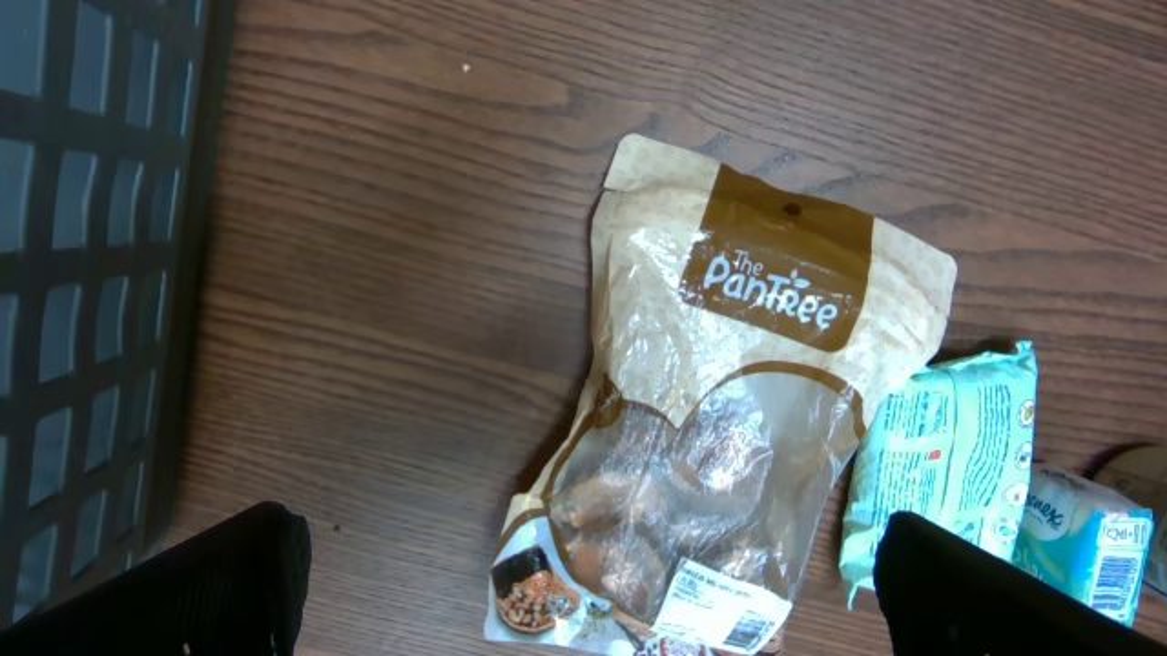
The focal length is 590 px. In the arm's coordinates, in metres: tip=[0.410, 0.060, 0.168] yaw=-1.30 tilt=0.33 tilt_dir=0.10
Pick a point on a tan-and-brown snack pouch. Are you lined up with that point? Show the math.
Tan-and-brown snack pouch: pixel (772, 299)
Where the gripper would land: (560, 353)
Offset right in the image ≈ 0.082 m
Offset up in the image ≈ 0.028 m
Image right, in the arm's axes = (cos(yaw), sin(yaw)) = (cos(-1.30), sin(-1.30)) = (0.267, -0.964)
Image up, in the arm's axes = (-sin(yaw), cos(yaw)) = (0.964, 0.267)
Move = offset right · image right + offset up · image up = 0.082 · (0.267, -0.964) + 0.028 · (0.964, 0.267) = (0.049, -0.072) m
Target = tip + move = (0.410, 0.060) + (0.049, -0.072) = (0.459, -0.012) m
Distance to move = √(0.049² + (-0.072)²) = 0.087 m
Lined up (within 0.02 m)? 0.087 ≥ 0.02, so no
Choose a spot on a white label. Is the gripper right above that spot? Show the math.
White label: pixel (722, 613)
Where the gripper would land: (560, 353)
Offset right in the image ≈ 0.068 m
Offset up in the image ≈ -0.105 m
Image right, in the arm's axes = (cos(yaw), sin(yaw)) = (cos(-1.30), sin(-1.30)) = (0.267, -0.964)
Image up, in the arm's axes = (-sin(yaw), cos(yaw)) = (0.964, 0.267)
Move = offset right · image right + offset up · image up = 0.068 · (0.267, -0.964) + (-0.105) · (0.964, 0.267) = (-0.083, -0.094) m
Target = tip + move = (0.410, 0.060) + (-0.083, -0.094) = (0.327, -0.034) m
Distance to move = √((-0.083)² + (-0.094)²) = 0.125 m
Lined up (within 0.02 m)? 0.125 ≥ 0.02, so no
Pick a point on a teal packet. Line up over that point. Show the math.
Teal packet: pixel (945, 447)
Where the gripper would land: (560, 353)
Offset right in the image ≈ 0.166 m
Offset up in the image ≈ -0.036 m
Image right, in the arm's axes = (cos(yaw), sin(yaw)) = (cos(-1.30), sin(-1.30)) = (0.267, -0.964)
Image up, in the arm's axes = (-sin(yaw), cos(yaw)) = (0.964, 0.267)
Move = offset right · image right + offset up · image up = 0.166 · (0.267, -0.964) + (-0.036) · (0.964, 0.267) = (0.010, -0.170) m
Target = tip + move = (0.410, 0.060) + (0.010, -0.170) = (0.420, -0.110) m
Distance to move = √(0.010² + (-0.170)²) = 0.170 m
Already lined up (within 0.02 m)? 0.170 ≥ 0.02, so no
